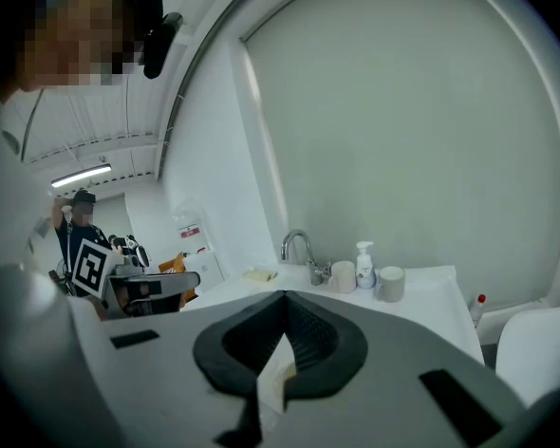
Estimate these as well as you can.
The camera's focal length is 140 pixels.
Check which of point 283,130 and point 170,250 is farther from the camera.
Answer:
Given point 283,130 and point 170,250, the farther one from the lens is point 170,250.
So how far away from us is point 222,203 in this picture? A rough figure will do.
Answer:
Point 222,203 appears at a camera distance of 1020 mm.
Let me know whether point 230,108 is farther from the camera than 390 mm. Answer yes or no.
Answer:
Yes
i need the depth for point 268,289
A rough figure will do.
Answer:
The distance from the camera to point 268,289 is 646 mm.
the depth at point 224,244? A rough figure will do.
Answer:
The distance between the lens and point 224,244 is 1181 mm.
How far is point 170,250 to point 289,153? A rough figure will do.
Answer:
The distance from point 170,250 to point 289,153 is 3524 mm.
